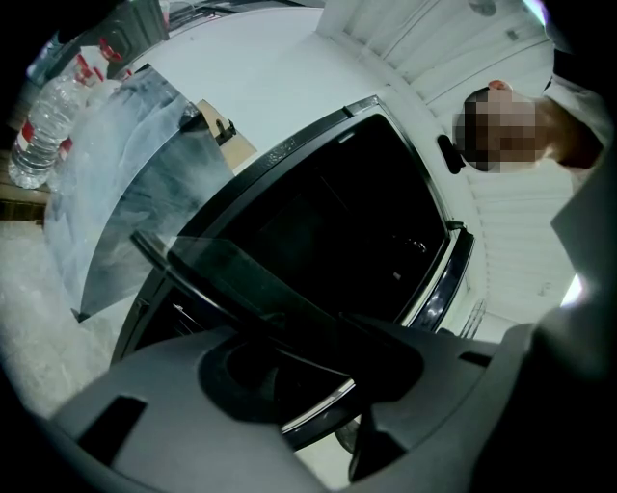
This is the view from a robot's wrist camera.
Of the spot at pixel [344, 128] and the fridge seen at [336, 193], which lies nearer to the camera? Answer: The spot at pixel [344, 128].
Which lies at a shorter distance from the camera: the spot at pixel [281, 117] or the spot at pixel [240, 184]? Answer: The spot at pixel [240, 184].
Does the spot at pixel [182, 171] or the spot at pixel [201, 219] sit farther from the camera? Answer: The spot at pixel [182, 171].
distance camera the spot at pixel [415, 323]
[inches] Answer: Around 8.6 in.
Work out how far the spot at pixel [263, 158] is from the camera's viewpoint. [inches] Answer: Around 5.7 in.
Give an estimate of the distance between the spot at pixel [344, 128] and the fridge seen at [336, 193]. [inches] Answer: Around 12.0 in.
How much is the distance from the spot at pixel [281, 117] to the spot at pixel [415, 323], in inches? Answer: Around 43.9 in.
